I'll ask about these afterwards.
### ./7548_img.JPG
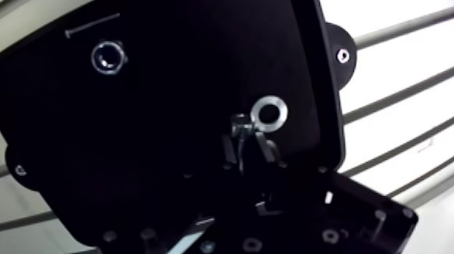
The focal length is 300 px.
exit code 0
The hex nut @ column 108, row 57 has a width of 2.0 centimetres.
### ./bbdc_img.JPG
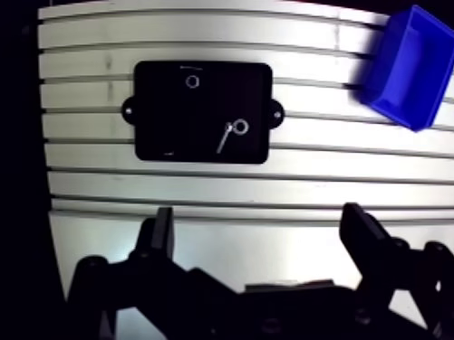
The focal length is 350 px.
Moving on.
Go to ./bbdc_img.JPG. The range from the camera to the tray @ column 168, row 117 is 50.8 centimetres.
